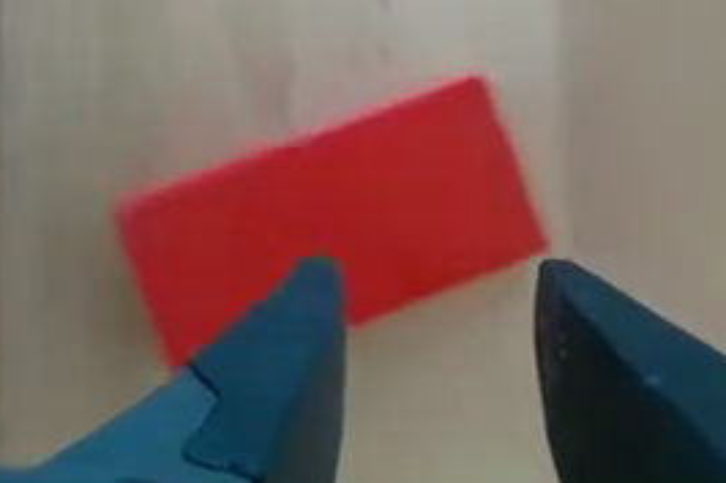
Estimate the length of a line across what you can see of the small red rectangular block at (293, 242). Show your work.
True span ≈ 6.0 cm
Edges: (145, 295), (518, 162)
Apparent span = √((518 − 145)² + (295 − 162)²) = 396 px
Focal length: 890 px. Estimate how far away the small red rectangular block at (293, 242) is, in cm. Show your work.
Depth = focal length × true span / apparent span = 890 × 6.0 / 396 = 13.5 cm
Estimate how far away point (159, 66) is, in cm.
14.7
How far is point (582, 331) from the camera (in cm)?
8.5
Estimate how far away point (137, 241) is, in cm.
13.1
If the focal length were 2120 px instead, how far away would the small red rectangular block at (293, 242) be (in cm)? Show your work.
Depth = focal length × true span / apparent span = 2120 × 6.0 / 396 = 32.1 cm
